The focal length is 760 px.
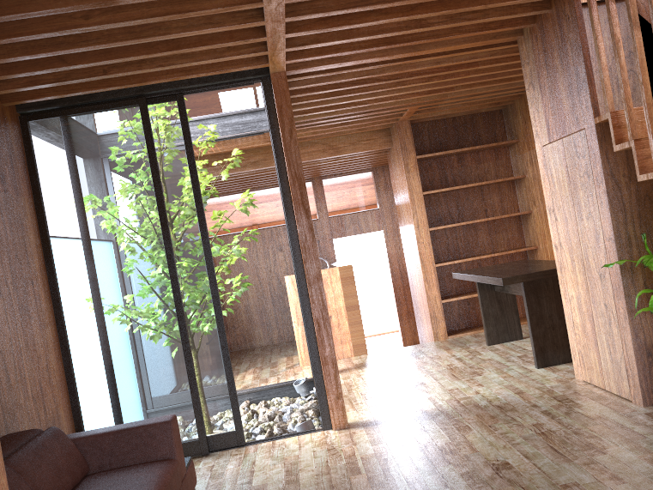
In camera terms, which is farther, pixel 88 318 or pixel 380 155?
pixel 380 155

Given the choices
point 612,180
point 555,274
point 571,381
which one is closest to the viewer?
point 612,180

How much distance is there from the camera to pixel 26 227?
14.9ft

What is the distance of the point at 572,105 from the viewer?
4.31 m

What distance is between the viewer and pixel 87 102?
4796 mm

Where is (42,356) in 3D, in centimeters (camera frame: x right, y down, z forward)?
(-161, 64, 442)

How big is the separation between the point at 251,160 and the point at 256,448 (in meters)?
4.07

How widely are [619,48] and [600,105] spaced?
1.38 meters

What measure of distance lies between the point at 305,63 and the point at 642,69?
82.9 inches

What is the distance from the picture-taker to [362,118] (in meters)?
7.21

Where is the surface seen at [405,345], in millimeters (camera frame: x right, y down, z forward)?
(1076, 1365, 10299)

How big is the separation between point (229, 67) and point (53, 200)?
137cm

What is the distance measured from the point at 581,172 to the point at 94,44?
2.72 m

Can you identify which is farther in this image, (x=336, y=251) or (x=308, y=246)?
(x=336, y=251)

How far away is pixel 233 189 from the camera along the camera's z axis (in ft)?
33.0

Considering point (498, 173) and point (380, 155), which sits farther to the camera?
point (380, 155)

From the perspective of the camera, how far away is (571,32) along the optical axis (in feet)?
13.6

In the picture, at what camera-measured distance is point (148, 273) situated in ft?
15.8

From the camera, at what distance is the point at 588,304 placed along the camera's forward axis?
4585mm

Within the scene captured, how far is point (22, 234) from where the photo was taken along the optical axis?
446 cm

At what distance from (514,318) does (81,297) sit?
3913 millimetres

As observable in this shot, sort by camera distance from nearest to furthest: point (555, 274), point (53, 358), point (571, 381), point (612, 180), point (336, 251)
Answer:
point (612, 180) < point (53, 358) < point (571, 381) < point (555, 274) < point (336, 251)

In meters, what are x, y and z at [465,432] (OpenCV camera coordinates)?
(0.78, 1.05, 4.21)
